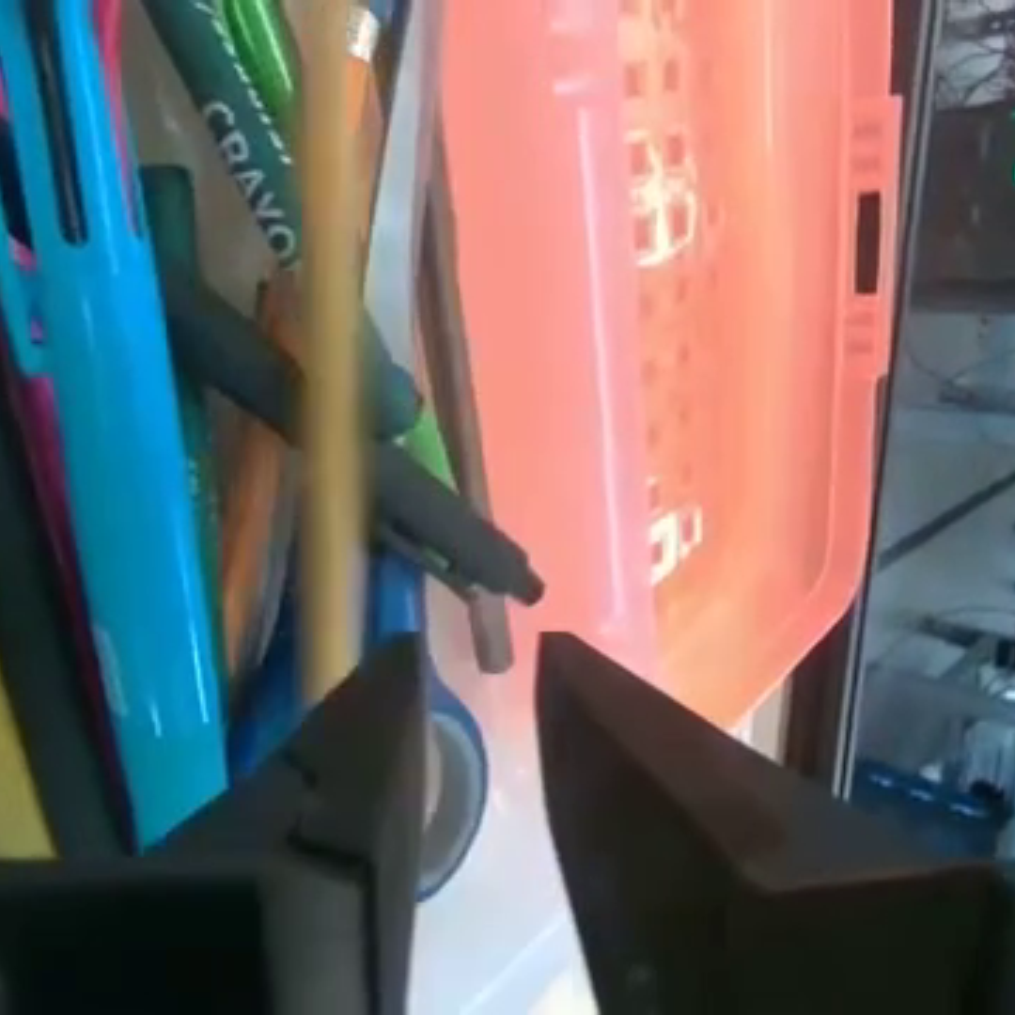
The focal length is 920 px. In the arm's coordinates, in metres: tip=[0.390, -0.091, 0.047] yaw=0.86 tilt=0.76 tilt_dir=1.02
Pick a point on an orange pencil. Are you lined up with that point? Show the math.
Orange pencil: pixel (328, 424)
Spot straight below the gripper: (287, 593)
Error right in the image ≈ 0.005 m
Error up in the image ≈ 0.025 m
Image right, in the arm's axes = (cos(yaw), sin(yaw)) = (cos(0.86), sin(0.86)) = (0.652, 0.758)
Image up, in the arm's axes = (-sin(yaw), cos(yaw)) = (-0.758, 0.652)
Move = error right × image right + error up × image up = 0.005 × (0.652, 0.758) + 0.025 × (-0.758, 0.652) = (-0.016, 0.020) m
New position = tip + move = (0.390, -0.091) + (-0.016, 0.020) = (0.374, -0.071) m
Length of the move = √((-0.016)² + 0.020²) = 0.026 m
Lined up (within 0.02 m)? 0.026 ≥ 0.02, so no
